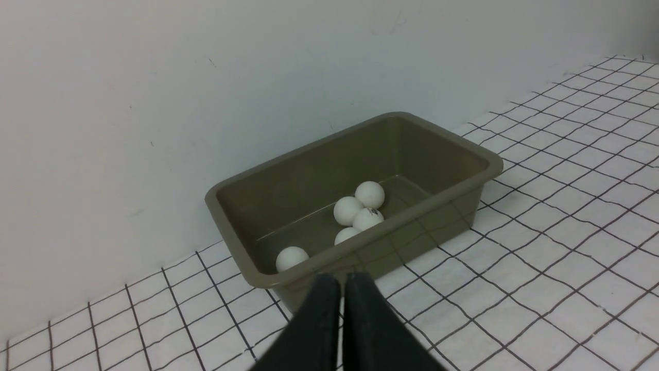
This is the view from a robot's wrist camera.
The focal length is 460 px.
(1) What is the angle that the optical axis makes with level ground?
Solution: Around 32°.
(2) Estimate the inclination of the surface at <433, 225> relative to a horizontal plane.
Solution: Around 76°.
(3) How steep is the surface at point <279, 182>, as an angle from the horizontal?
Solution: Around 81°.
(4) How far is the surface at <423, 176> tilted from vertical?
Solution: Around 12°.
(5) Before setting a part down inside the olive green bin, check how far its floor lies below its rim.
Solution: Around 8.6 cm.
